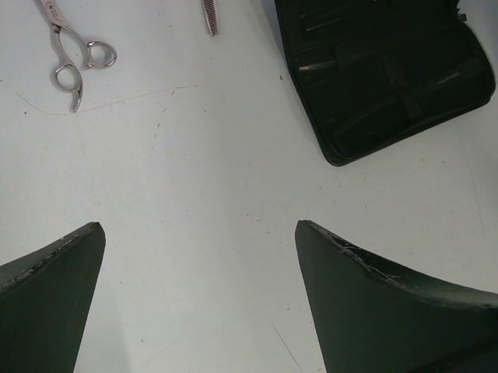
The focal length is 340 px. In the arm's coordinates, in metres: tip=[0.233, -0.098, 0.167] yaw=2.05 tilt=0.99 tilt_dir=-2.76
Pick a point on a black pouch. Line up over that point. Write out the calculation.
Black pouch: pixel (391, 70)
Where the gripper would land: (173, 227)
Error right in the image ≈ 0.227 m
Error up in the image ≈ 0.163 m
Image right, in the arm's axes = (cos(yaw), sin(yaw)) = (cos(2.05), sin(2.05)) = (-0.461, 0.887)
Image up, in the arm's axes = (-sin(yaw), cos(yaw)) = (-0.887, -0.461)
Move = error right · image right + error up · image up = 0.227 · (-0.461, 0.887) + 0.163 · (-0.887, -0.461) = (-0.249, 0.126) m
New position = tip + move = (0.233, -0.098) + (-0.249, 0.126) = (-0.016, 0.028) m
Distance to move = √((-0.249)² + 0.126²) = 0.279 m
Already lined up (within 0.02 m)? 0.279 ≥ 0.02, so no
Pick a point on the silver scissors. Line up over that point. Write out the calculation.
Silver scissors: pixel (58, 23)
Where the gripper would land: (173, 227)
Error right in the image ≈ -0.106 m
Error up in the image ≈ 0.184 m
Image right, in the arm's axes = (cos(yaw), sin(yaw)) = (cos(2.05), sin(2.05)) = (-0.461, 0.887)
Image up, in the arm's axes = (-sin(yaw), cos(yaw)) = (-0.887, -0.461)
Move = error right · image right + error up · image up = -0.106 · (-0.461, 0.887) + 0.184 · (-0.887, -0.461) = (-0.114, -0.179) m
New position = tip + move = (0.233, -0.098) + (-0.114, -0.179) = (0.119, -0.277) m
Distance to move = √((-0.114)² + (-0.179)²) = 0.212 m
Already lined up (within 0.02 m)? 0.212 ≥ 0.02, so no
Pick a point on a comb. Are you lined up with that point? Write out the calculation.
Comb: pixel (215, 26)
Where the gripper would land: (173, 227)
Error right in the image ≈ 0.039 m
Error up in the image ≈ 0.197 m
Image right, in the arm's axes = (cos(yaw), sin(yaw)) = (cos(2.05), sin(2.05)) = (-0.461, 0.887)
Image up, in the arm's axes = (-sin(yaw), cos(yaw)) = (-0.887, -0.461)
Move = error right · image right + error up · image up = 0.039 · (-0.461, 0.887) + 0.197 · (-0.887, -0.461) = (-0.193, -0.056) m
New position = tip + move = (0.233, -0.098) + (-0.193, -0.056) = (0.040, -0.154) m
Distance to move = √((-0.193)² + (-0.056)²) = 0.201 m
Lined up (within 0.02 m)? 0.201 ≥ 0.02, so no
